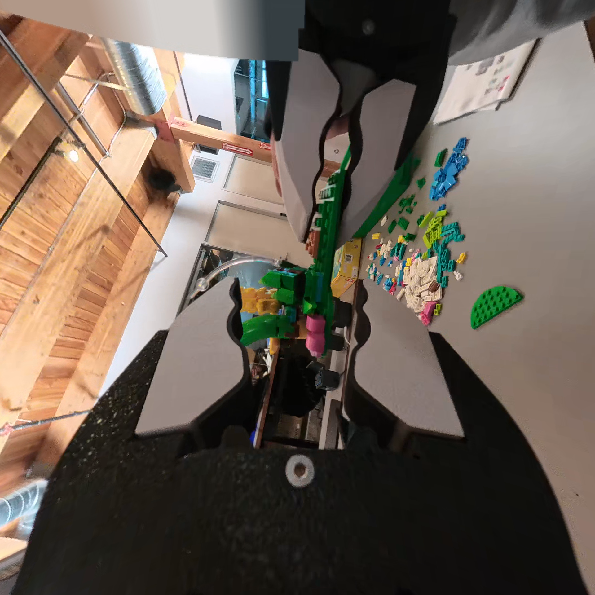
3D distance between point (537, 273) and the green half-round plate at (495, 306): 4.8 cm
camera-to-green half-round plate at (495, 306) distance: 27.2 cm
distance point (23, 155) to the yellow box at (347, 264): 325.1 cm
distance point (213, 371) to point (323, 431): 80.2 cm
